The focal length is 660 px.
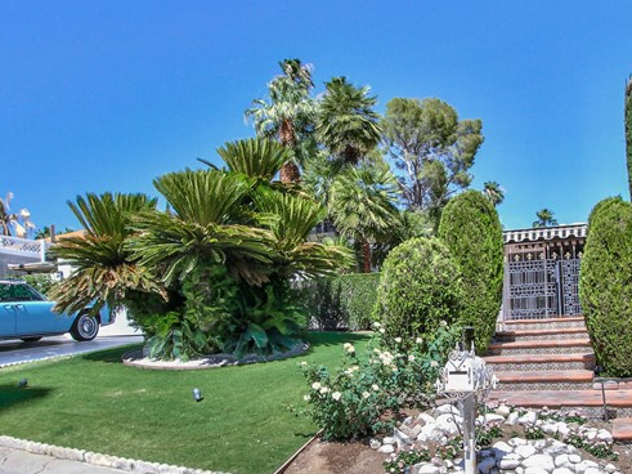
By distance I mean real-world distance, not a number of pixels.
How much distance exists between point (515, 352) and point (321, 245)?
12.3ft

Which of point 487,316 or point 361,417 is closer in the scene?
point 361,417

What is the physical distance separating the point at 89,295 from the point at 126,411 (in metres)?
3.71

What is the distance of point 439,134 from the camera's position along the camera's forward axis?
3047 cm

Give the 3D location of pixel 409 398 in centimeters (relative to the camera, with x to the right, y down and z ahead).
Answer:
(97, 166, 665)

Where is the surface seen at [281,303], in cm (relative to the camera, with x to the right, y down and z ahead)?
(-55, 114, 1143)

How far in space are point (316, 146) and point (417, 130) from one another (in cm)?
850

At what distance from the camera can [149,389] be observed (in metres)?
8.67

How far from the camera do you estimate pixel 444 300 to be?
7.74 meters

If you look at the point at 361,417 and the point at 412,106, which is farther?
the point at 412,106

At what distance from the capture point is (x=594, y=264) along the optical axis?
753 cm

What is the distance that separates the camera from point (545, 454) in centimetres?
514

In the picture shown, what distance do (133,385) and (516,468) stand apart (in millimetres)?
5583

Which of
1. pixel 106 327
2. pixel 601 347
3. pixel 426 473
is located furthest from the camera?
pixel 106 327

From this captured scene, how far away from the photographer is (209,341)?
1076 cm

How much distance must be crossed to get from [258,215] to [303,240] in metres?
0.85

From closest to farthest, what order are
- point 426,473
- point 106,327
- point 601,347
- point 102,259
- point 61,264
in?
1. point 426,473
2. point 601,347
3. point 102,259
4. point 106,327
5. point 61,264

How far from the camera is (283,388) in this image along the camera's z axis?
809 centimetres

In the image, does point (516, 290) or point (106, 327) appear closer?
point (516, 290)

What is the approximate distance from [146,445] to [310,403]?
161 centimetres

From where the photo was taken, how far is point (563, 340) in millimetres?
9299

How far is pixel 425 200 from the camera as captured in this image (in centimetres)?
3068

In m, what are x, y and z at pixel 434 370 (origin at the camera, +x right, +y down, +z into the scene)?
(1.24, 1.39, 6.74)
